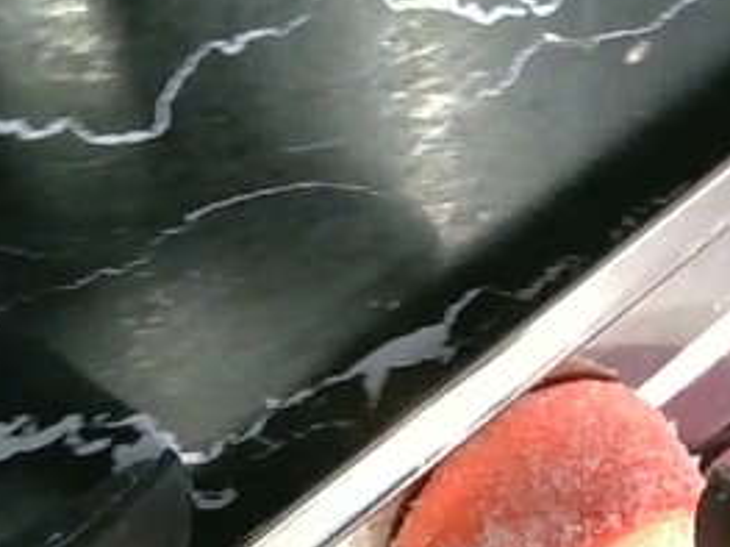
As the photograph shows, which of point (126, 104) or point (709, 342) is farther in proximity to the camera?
point (709, 342)

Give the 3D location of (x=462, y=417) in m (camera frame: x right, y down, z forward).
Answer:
(0.015, 0.022, 0.163)

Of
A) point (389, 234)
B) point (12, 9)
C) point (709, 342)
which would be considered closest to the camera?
point (12, 9)

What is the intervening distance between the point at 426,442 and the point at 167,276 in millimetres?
49

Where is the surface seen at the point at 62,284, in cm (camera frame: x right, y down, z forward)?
(-3.6, 0.1, 13.2)

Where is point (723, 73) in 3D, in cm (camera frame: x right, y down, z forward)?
(5.5, -3.0, 16.4)

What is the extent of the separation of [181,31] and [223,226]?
0.081 ft

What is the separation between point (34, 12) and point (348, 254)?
5.0 cm

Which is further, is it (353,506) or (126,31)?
(353,506)

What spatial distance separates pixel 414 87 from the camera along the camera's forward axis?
0.141 meters

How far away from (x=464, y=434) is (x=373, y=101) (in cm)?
5.4

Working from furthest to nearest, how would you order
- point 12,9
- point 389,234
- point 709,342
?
1. point 709,342
2. point 389,234
3. point 12,9

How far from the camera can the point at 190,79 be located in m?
0.128

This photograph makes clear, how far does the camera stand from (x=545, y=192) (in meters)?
0.159

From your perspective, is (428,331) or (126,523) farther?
(428,331)

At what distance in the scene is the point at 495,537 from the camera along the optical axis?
0.157 meters

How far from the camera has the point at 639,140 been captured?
16.2 centimetres

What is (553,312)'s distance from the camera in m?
0.162

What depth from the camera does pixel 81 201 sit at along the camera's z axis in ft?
0.422

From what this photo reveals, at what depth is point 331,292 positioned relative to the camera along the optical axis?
0.490 feet

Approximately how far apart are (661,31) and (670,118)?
1.4 centimetres

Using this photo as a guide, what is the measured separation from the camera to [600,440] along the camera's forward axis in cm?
16.1
